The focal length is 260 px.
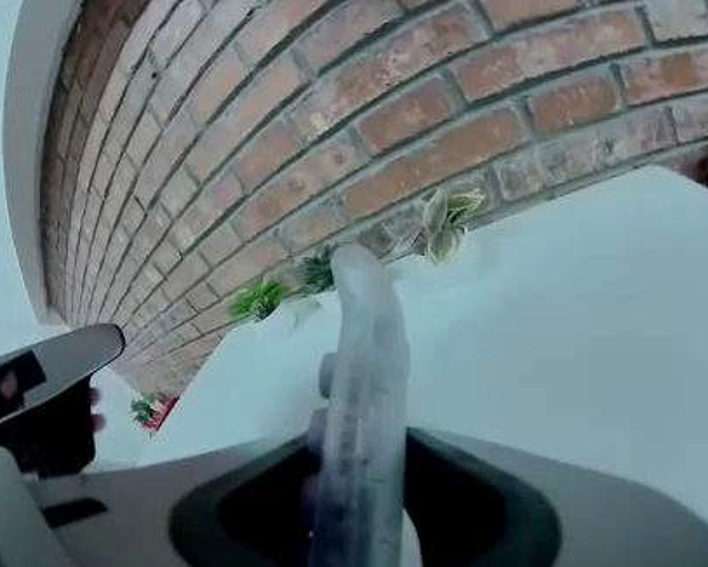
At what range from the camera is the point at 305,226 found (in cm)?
37.2

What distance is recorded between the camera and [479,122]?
9.40 inches

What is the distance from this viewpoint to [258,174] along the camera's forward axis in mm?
343

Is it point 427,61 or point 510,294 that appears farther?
point 427,61

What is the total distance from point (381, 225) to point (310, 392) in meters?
0.221

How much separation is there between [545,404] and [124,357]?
5.272 ft

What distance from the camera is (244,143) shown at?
321 mm

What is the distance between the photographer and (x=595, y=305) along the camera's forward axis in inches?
5.32

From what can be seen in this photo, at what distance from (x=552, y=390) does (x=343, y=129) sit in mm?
313

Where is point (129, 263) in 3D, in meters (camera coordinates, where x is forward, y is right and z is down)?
(0.562, -0.571, -0.059)

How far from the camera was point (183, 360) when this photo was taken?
0.793 meters

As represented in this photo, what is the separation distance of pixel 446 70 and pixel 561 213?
18.9 cm

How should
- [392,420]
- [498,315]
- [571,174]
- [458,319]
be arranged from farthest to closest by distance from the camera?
[571,174] → [458,319] → [498,315] → [392,420]

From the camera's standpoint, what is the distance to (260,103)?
286mm

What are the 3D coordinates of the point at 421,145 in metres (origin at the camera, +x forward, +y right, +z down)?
(0.270, 0.074, -0.154)

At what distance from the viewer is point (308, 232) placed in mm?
375

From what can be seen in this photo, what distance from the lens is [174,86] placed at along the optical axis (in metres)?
0.289

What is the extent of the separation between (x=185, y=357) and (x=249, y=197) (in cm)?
68.2

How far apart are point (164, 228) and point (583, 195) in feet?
2.175

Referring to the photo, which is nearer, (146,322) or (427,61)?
(427,61)

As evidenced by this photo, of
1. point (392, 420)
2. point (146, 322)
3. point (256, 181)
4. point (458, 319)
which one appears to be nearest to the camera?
point (392, 420)

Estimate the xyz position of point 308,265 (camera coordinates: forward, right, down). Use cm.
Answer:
(29.5, -5.1, -2.1)
